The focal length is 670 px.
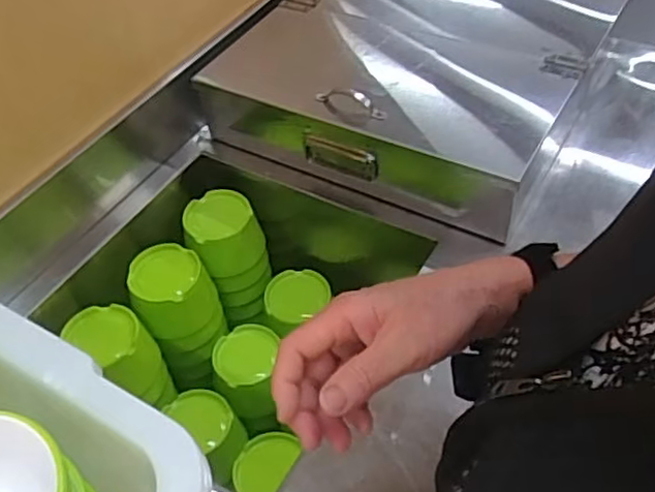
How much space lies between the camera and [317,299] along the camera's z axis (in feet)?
2.984

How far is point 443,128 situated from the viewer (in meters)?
1.801

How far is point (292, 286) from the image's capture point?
0.918 m

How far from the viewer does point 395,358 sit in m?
0.378

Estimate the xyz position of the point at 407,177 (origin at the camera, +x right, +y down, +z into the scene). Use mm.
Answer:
(117, -101, 977)

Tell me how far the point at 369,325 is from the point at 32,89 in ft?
2.038

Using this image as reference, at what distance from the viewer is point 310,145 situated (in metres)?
0.815

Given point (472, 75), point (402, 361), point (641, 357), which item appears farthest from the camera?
point (472, 75)

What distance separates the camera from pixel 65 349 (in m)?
0.394

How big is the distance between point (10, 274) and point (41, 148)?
0.581 feet

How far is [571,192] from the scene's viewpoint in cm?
79.2

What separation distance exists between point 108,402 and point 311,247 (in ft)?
1.900

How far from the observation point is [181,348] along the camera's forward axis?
84.8 cm

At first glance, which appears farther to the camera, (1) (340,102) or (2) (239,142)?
(2) (239,142)

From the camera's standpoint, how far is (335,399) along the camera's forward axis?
0.376 meters

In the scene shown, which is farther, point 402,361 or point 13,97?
point 13,97

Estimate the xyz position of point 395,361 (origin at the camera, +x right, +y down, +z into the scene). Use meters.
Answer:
(0.038, 0.065, 0.378)

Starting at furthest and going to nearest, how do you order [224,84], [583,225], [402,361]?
[224,84] → [583,225] → [402,361]

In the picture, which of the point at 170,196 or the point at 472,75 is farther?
the point at 472,75

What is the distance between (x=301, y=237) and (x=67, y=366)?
57.3 centimetres

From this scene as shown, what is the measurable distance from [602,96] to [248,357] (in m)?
0.590

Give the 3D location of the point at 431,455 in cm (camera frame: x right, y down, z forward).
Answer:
(9.3, 18.8, 60.0)

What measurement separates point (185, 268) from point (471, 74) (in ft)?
3.281
